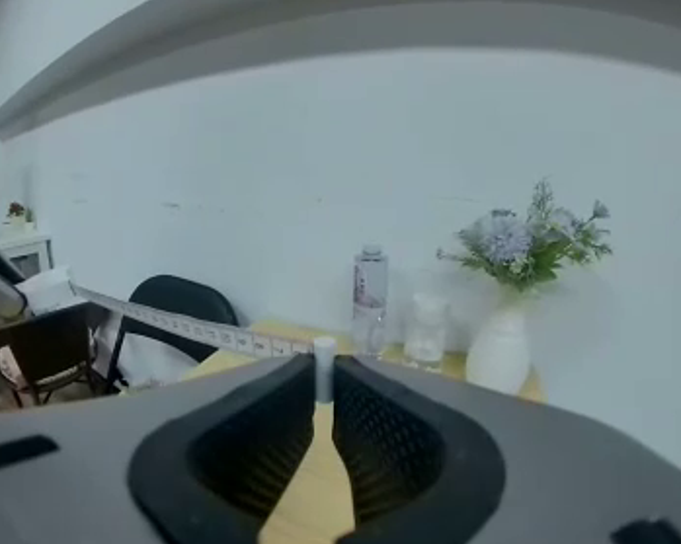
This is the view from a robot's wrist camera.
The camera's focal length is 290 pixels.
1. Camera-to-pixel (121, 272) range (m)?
0.89m
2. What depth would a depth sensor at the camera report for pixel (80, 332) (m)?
0.80m
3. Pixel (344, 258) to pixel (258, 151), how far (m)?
0.30m
